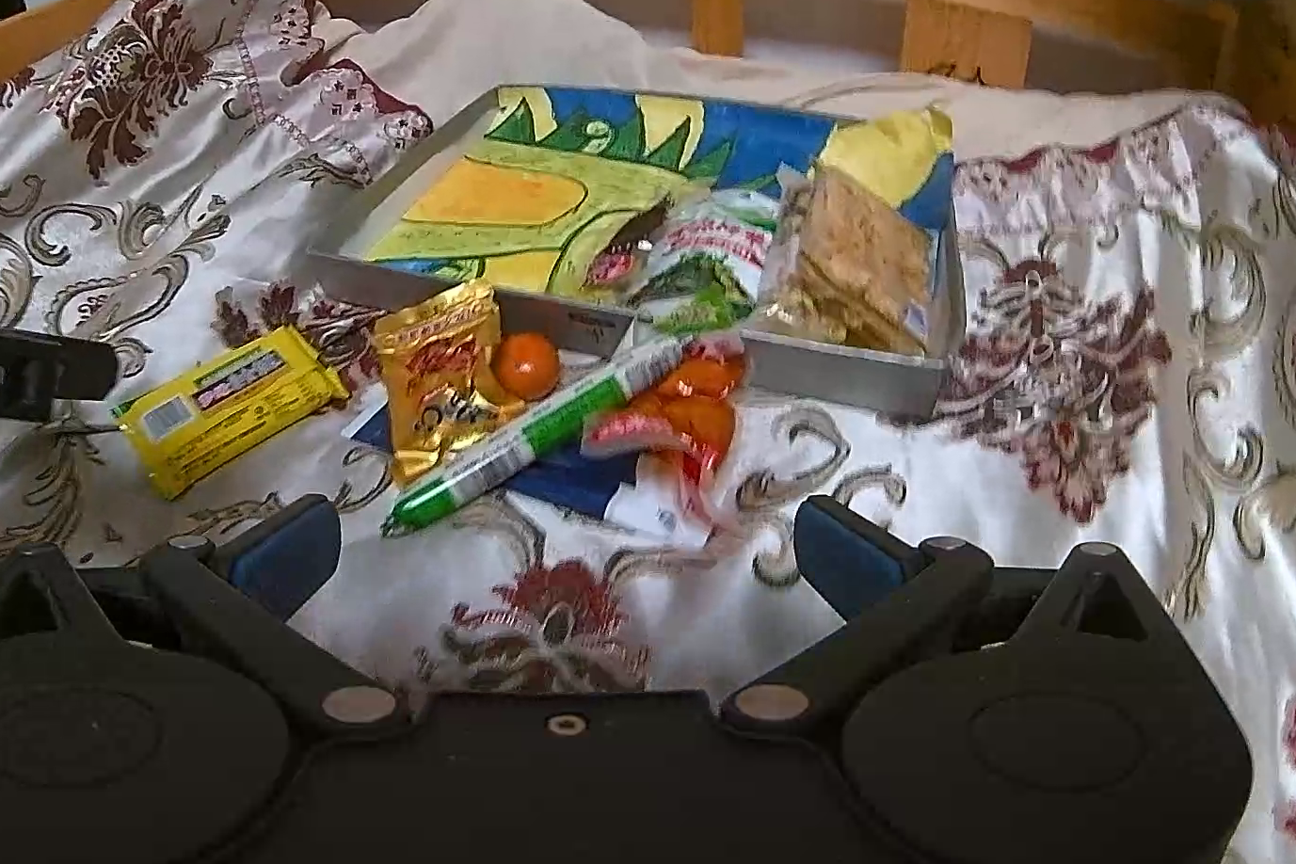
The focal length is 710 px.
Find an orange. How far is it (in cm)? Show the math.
Position in the image: (526, 363)
Edge pixels: (489, 367), (564, 367)
Apparent size = 564 - 489 = 75 px
True size ≈ 3.6 cm
Depth = focal length * true size / apparent size = 710 * 3.6 / 75 = 34.1 cm
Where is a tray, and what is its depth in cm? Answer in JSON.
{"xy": [842, 366], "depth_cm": 29.1}
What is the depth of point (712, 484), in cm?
27.1
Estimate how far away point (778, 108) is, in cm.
48.1
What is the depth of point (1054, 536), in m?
0.208
